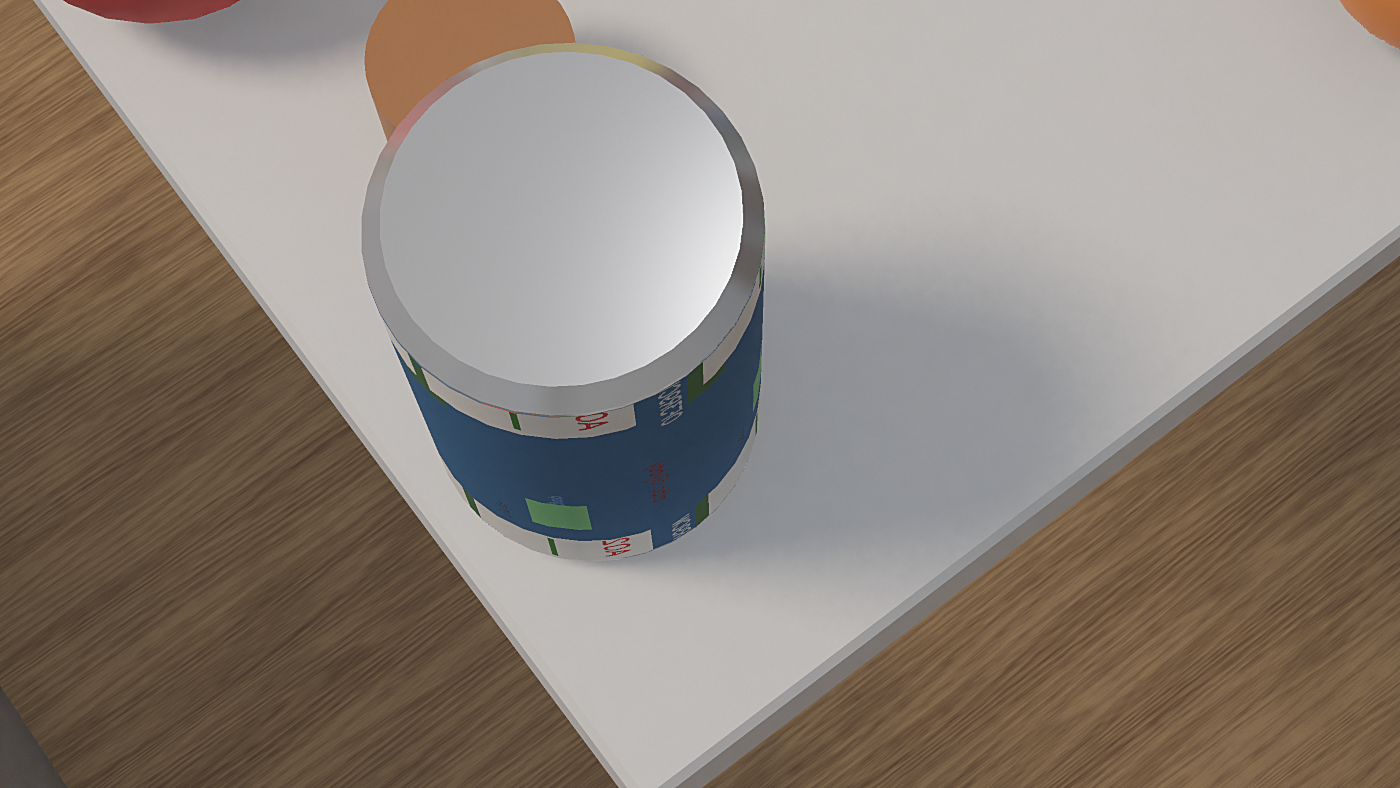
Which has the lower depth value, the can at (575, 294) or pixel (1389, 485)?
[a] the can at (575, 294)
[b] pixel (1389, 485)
[a] the can at (575, 294)
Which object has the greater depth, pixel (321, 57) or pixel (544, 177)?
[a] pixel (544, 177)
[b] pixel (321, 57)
[b] pixel (321, 57)
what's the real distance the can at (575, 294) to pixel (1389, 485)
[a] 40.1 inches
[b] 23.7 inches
[a] 40.1 inches
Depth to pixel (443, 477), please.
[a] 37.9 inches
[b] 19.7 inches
[b] 19.7 inches
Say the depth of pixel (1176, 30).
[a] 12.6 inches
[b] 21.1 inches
[b] 21.1 inches
